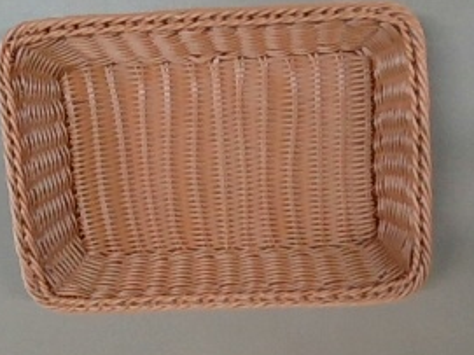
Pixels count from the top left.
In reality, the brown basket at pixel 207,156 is 242 mm wide.
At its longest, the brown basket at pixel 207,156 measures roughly 344 mm.
